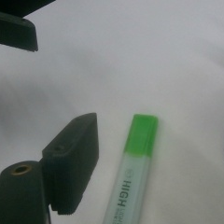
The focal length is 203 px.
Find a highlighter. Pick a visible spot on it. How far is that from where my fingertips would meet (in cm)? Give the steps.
Where the fingertips would meet: pixel (159, 127), depth ~ 11.2 cm
Highlighter: pixel (132, 172), depth ~ 16.1 cm
Ahead = object depth - fingertip depth = 16.1 - 11.2 = 4.9 cm
Right of the fingertips ~ -1.7 cm
Down from the fingertips ~ 3.9 cm
Straight-line distance = sqrt(ahead**2 + right**2 + down**2) = sqrt(4.9**2 + (-1.7)**2 + 3.9**2) = 6.5 cm
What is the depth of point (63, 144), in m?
0.07
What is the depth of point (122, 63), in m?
0.25
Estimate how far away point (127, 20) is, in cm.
29.5
